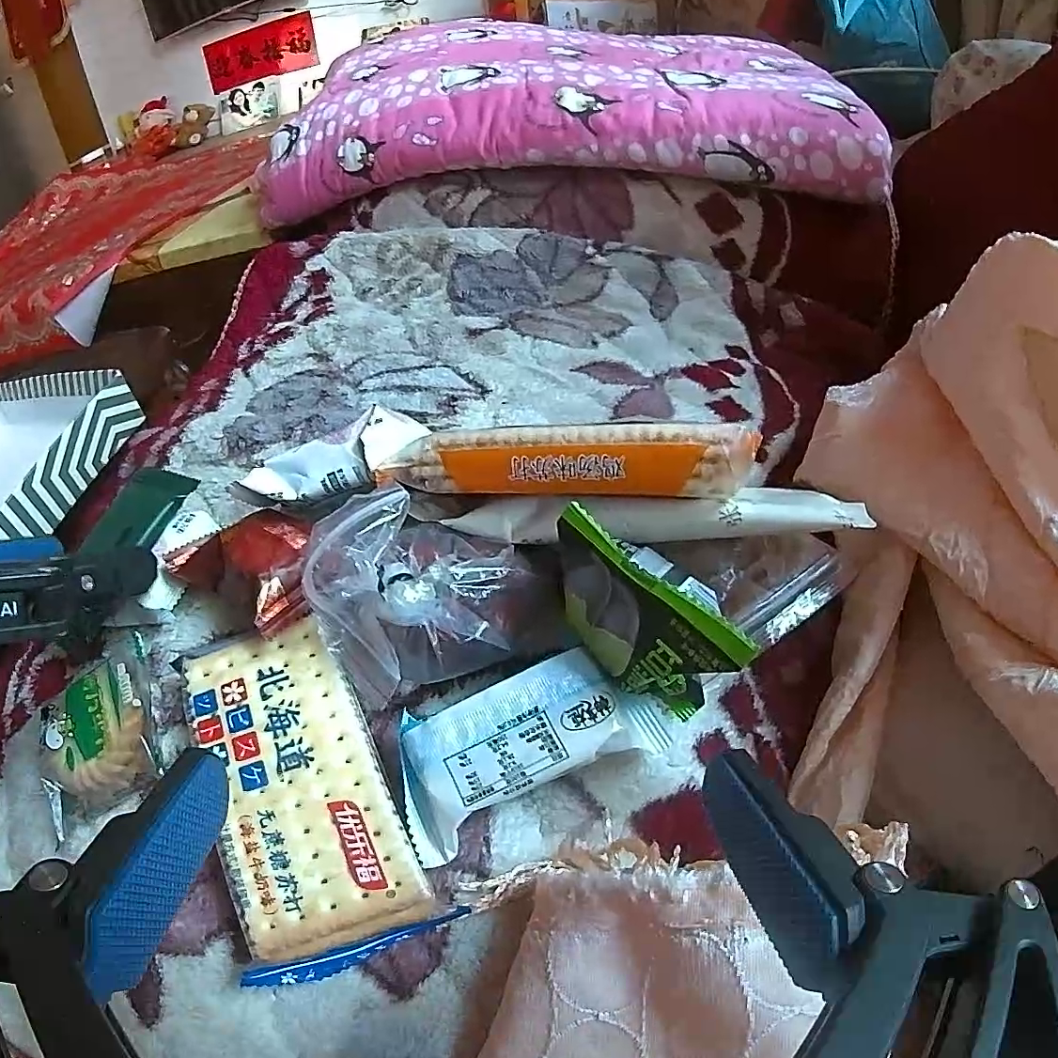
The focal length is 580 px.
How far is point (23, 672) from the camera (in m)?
0.23
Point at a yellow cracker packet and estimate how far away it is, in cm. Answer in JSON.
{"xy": [307, 784], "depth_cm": 16.1}
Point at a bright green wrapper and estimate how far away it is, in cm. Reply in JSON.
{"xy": [645, 614], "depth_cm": 14.7}
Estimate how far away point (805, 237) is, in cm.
31.4
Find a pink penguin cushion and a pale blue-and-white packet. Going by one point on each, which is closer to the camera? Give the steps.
Pink penguin cushion: at (570, 107), depth ≈ 30.0 cm
Pale blue-and-white packet: at (523, 746), depth ≈ 16.0 cm
Compare the depths: 16.0 < 30.0
Closer to the camera: pale blue-and-white packet
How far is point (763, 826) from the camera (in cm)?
7.9
